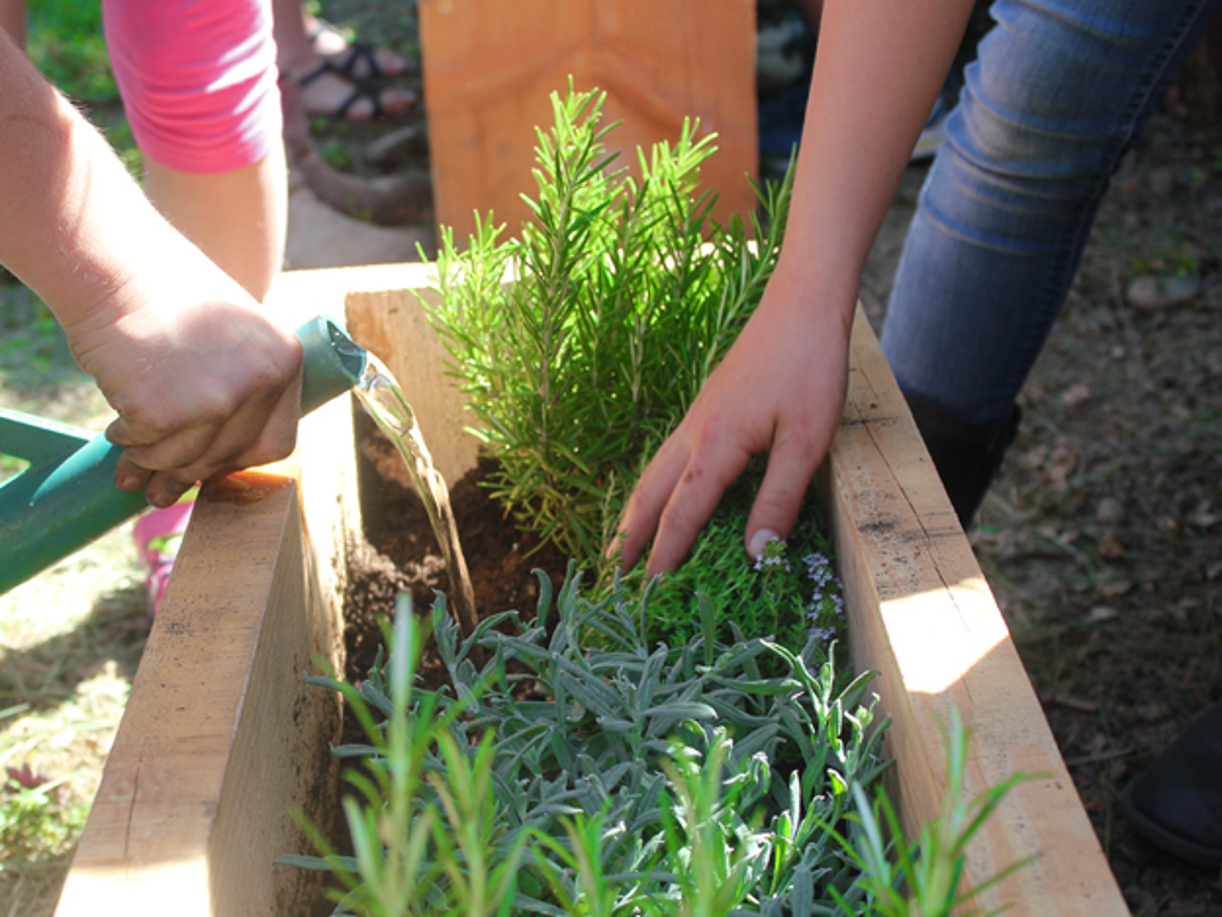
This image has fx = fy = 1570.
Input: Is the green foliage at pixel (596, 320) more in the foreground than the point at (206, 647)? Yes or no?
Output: no
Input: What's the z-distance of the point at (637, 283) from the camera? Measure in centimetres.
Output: I'd estimate 99.5 cm.
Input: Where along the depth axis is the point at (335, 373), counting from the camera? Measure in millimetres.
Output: Roughly 905 mm.
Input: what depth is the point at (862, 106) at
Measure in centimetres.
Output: Maybe 92.0 cm.
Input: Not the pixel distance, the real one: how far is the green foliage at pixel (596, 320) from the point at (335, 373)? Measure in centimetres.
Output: ~17.5 cm
